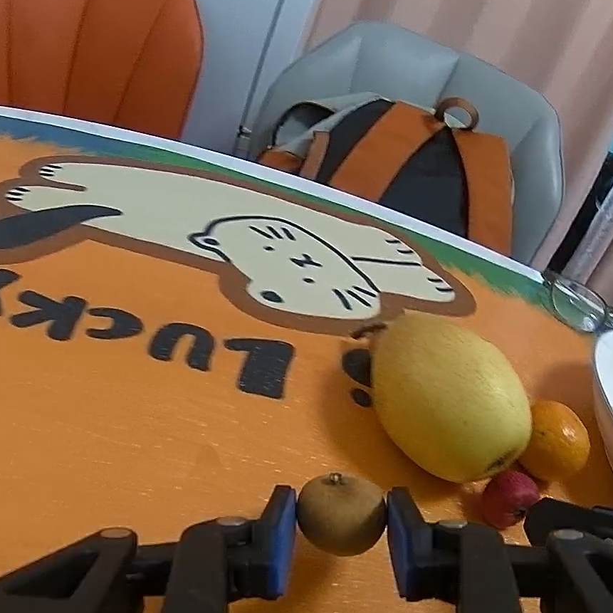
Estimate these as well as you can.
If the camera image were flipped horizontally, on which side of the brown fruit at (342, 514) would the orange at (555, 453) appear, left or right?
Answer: left
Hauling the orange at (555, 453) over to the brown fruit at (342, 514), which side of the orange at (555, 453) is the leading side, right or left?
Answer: left
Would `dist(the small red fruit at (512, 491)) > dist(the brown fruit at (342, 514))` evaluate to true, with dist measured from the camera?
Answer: yes
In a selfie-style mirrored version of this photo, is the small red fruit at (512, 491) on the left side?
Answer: yes
